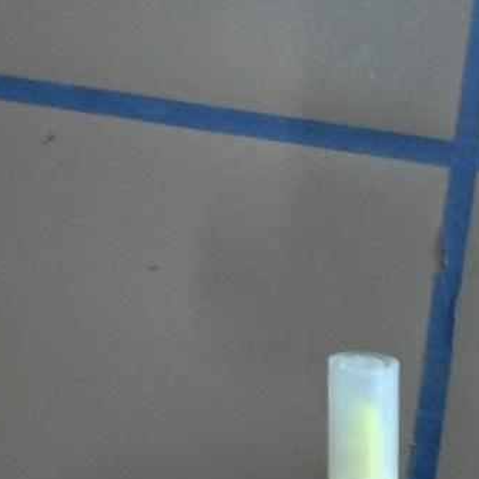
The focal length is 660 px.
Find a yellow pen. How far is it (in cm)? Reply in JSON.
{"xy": [362, 469], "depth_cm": 13.7}
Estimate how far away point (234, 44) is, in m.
0.257
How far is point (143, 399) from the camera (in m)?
0.244
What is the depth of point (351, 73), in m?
0.254
